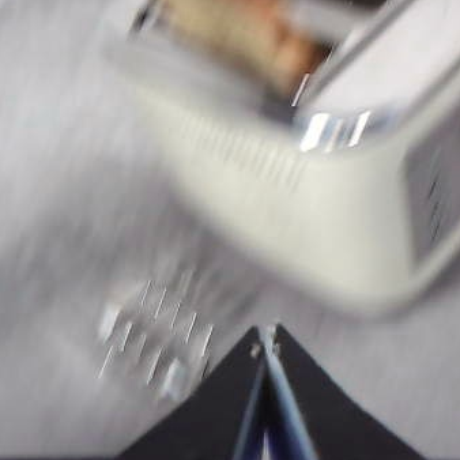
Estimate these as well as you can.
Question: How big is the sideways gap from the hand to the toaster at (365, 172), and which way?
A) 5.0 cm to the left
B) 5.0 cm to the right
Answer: B)

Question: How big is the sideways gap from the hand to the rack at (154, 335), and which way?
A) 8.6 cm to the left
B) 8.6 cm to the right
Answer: A)

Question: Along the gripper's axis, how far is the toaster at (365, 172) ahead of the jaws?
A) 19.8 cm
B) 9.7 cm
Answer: A)

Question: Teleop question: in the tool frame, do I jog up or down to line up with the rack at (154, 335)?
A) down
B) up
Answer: A)

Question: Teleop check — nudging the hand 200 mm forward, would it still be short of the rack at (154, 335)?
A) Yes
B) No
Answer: A)

